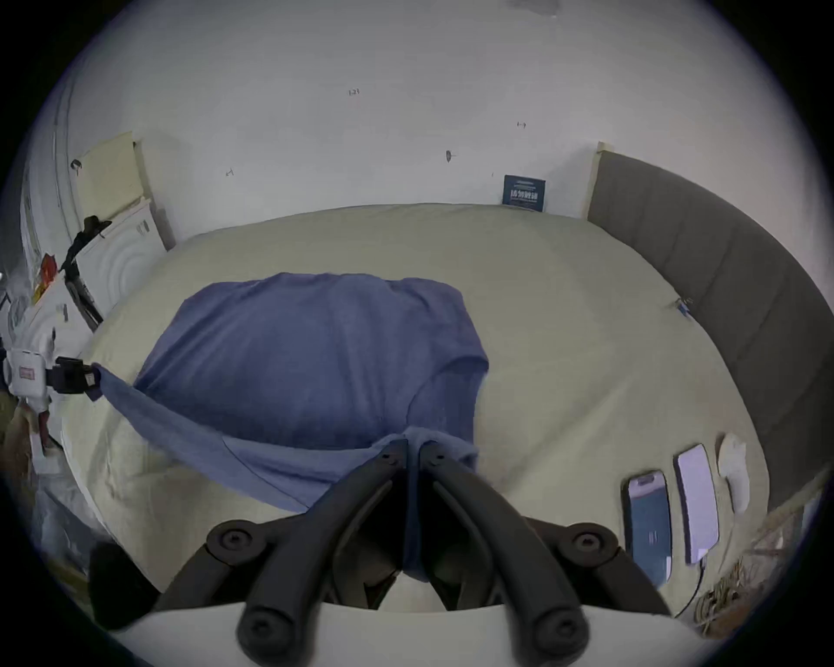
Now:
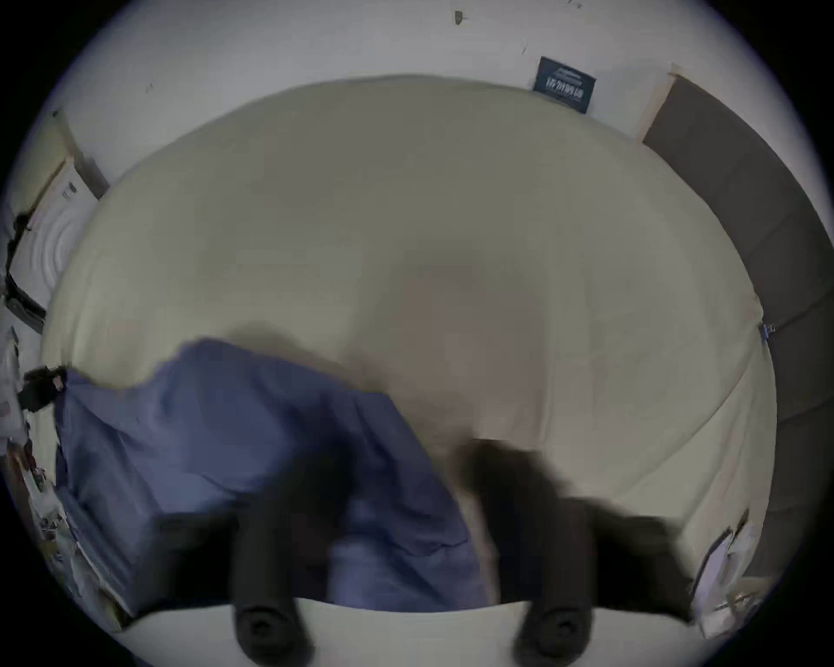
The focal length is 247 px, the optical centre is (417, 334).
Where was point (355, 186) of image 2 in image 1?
[399, 269]
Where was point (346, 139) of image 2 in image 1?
[391, 247]
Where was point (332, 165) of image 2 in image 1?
[387, 260]
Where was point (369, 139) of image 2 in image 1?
[402, 248]
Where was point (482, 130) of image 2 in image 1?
[457, 241]
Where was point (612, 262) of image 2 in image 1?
[511, 289]
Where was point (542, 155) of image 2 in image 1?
[487, 249]
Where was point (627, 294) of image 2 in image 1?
[517, 299]
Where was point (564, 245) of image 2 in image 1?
[485, 286]
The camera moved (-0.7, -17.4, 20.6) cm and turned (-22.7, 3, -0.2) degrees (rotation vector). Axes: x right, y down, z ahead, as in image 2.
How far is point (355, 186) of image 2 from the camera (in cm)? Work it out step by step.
In image 1: (399, 269)
Lens distortion: too large to triangulate
Estimated depth ≈ 16.9 cm
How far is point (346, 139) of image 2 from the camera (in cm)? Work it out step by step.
In image 1: (391, 247)
Lens distortion: too large to triangulate
Estimated depth ≈ 20.5 cm
